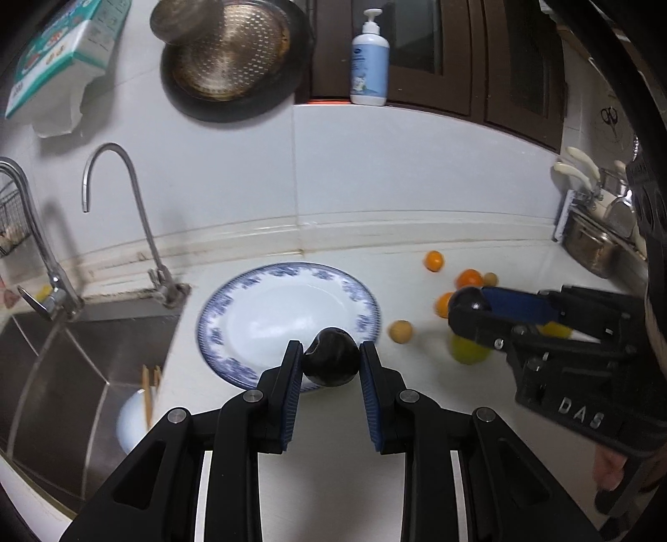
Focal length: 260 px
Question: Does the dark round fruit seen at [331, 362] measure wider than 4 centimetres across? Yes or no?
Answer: no

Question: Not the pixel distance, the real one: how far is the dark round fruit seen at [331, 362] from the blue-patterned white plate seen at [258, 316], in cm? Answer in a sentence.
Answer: The segment joining the dark round fruit seen at [331, 362] and the blue-patterned white plate seen at [258, 316] has a length of 21.9 centimetres.

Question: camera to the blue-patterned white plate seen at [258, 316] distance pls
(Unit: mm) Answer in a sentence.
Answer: The blue-patterned white plate seen at [258, 316] sits 309 millimetres from the camera.

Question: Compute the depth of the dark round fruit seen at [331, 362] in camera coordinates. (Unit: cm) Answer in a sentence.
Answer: The dark round fruit seen at [331, 362] has a depth from the camera of 10.9 centimetres.

